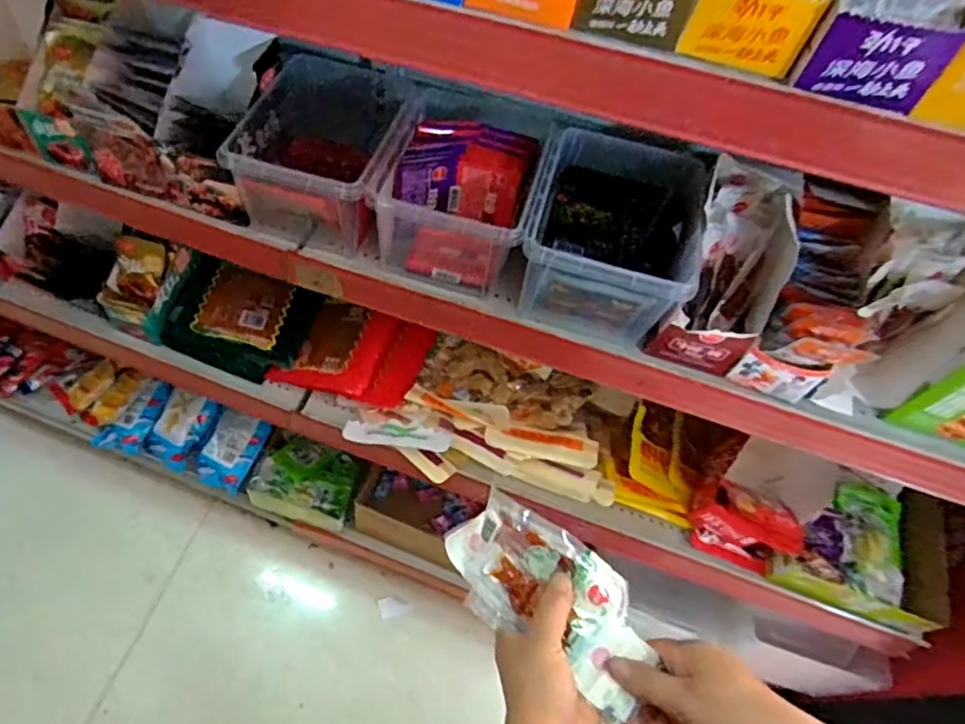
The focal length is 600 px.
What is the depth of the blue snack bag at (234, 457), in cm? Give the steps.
Opposite edges: (250, 416), (211, 487)
True size ≈ 16.0 cm
Apparent size = √((250 - 211)² + (487 - 416)²) = 81 px
Distance = focal length · true size / apparent size = 600 · 16.0 / 81 = 118.5 cm
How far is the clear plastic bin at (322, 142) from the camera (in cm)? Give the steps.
Opposite edges: (330, 59), (280, 237)
True size ≈ 21.5 cm
Apparent size = √((330 - 280)² + (237 - 59)²) = 185 px
Distance = focal length · true size / apparent size = 600 · 21.5 / 185 = 69.7 cm
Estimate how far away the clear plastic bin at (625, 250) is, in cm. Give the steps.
Opposite edges: (641, 142), (593, 338)
True size ≈ 21.4 cm
Apparent size = √((641 - 593)² + (338 - 142)²) = 202 px
Distance = focal length · true size / apparent size = 600 · 21.4 / 202 = 63.6 cm
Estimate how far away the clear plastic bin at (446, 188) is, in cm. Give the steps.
Opposite edges: (494, 97), (434, 282)
True size ≈ 21.8 cm
Apparent size = √((494 - 434)² + (282 - 97)²) = 194 px
Distance = focal length · true size / apparent size = 600 · 21.8 / 194 = 67.4 cm
